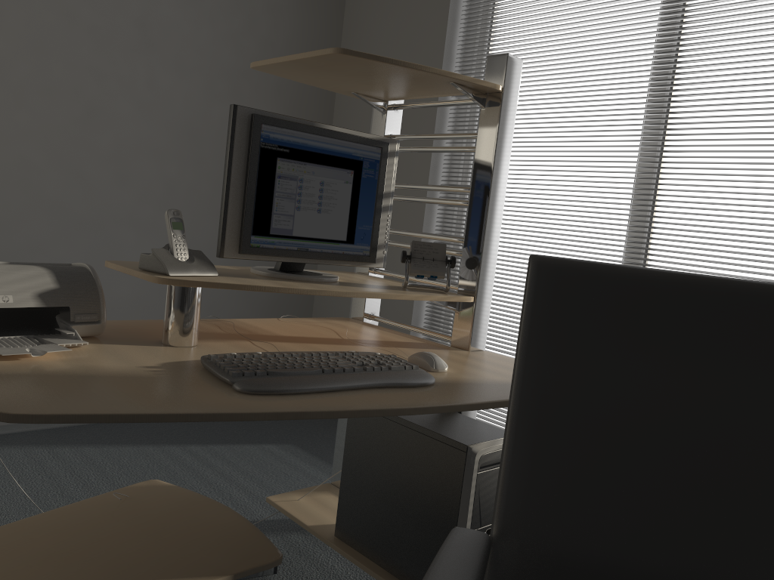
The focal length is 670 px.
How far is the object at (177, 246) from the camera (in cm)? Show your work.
Endpoints: (139, 268), (216, 268)
Actual span: about 18.4 cm
Span in pixels = 216 - 139 = 77 px
Distance from the camera = focal length * actual span / span in pixels = 670 * 18.4 / 77 = 160.1 cm
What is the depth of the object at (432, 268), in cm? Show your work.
Endpoints: (401, 261), (456, 261)
Actual span: about 15.7 cm
Span in pixels = 456 - 401 = 55 px
Distance from the camera = focal length * actual span / span in pixels = 670 * 15.7 / 55 = 191.3 cm
